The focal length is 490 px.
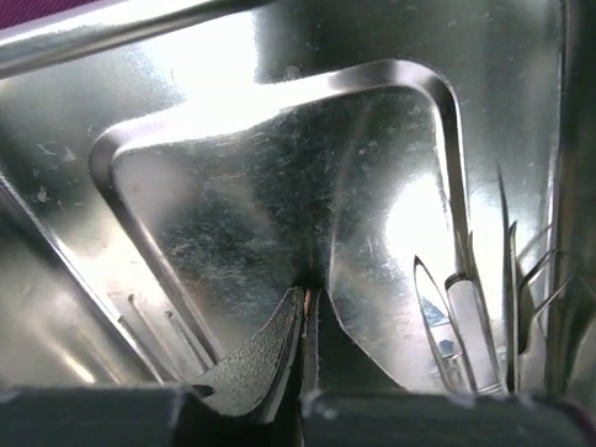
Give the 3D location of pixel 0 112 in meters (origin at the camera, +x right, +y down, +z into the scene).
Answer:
(-0.071, -0.026, 0.121)

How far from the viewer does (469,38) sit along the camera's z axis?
4.05 inches

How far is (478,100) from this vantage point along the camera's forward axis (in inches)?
4.36

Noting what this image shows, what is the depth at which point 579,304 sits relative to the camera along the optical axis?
137mm

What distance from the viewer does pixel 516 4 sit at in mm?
98

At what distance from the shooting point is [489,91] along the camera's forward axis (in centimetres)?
10.9

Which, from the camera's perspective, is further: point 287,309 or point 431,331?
point 431,331

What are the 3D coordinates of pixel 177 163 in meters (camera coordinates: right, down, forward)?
(-0.030, -0.015, 0.127)

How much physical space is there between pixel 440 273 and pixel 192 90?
8.6 centimetres

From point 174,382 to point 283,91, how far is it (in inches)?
4.92

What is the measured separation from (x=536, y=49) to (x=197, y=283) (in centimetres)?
11.1

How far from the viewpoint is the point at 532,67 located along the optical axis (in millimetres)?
105

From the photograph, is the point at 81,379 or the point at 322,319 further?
the point at 81,379

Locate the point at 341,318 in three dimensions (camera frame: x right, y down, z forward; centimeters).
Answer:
(1.4, 3.1, 15.6)

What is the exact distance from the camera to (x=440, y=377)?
0.557 ft

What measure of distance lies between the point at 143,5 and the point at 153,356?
13.6 centimetres

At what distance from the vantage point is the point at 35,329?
0.457 feet

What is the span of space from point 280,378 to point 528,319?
0.104 m

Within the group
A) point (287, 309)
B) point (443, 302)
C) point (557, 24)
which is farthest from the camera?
point (443, 302)

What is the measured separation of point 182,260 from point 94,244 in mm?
26

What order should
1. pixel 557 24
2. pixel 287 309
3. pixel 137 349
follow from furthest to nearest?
pixel 137 349 → pixel 287 309 → pixel 557 24

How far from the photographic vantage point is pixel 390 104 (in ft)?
0.371

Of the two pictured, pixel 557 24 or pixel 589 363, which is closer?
pixel 557 24
